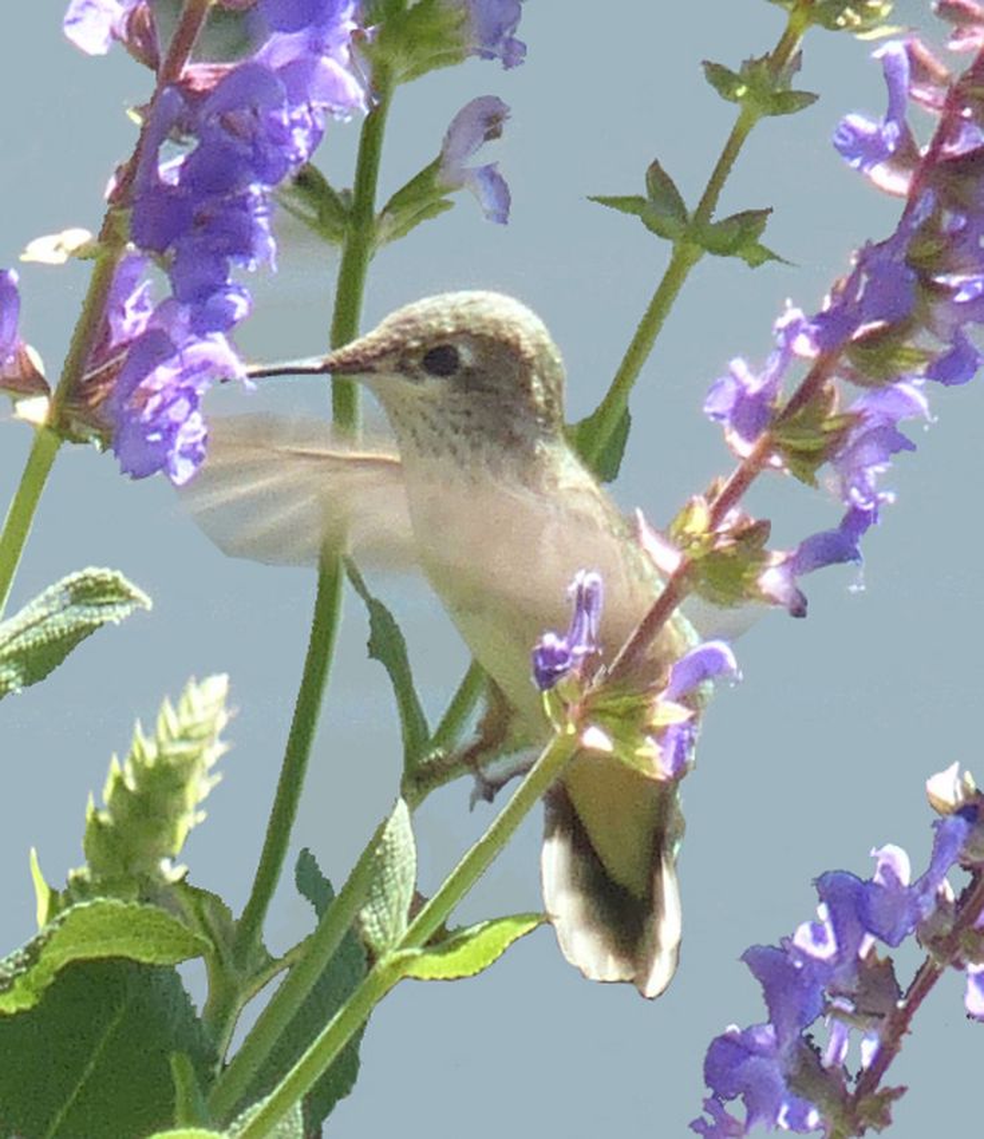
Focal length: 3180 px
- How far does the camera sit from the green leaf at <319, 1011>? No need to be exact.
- 32 cm.
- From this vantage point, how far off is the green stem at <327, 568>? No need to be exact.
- 32 cm.
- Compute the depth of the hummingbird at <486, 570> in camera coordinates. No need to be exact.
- 31 cm.
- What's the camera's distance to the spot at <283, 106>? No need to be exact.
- 26 cm.
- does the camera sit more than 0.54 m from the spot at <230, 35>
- No.
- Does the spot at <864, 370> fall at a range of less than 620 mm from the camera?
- Yes.
